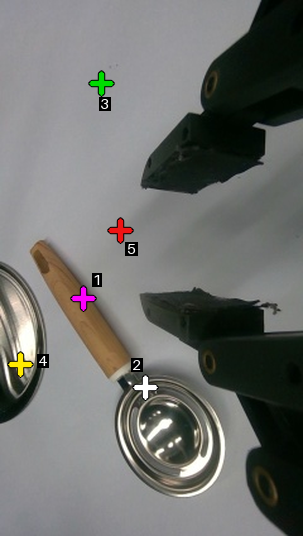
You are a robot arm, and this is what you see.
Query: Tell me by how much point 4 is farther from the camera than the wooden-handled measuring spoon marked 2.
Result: approx. 0.049 meters
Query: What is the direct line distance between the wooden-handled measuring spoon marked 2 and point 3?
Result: approx. 0.228 meters
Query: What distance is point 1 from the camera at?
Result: approx. 0.199 meters
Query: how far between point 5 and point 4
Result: approx. 0.142 meters
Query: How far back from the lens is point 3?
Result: approx. 0.213 meters
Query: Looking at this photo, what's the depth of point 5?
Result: approx. 0.203 meters
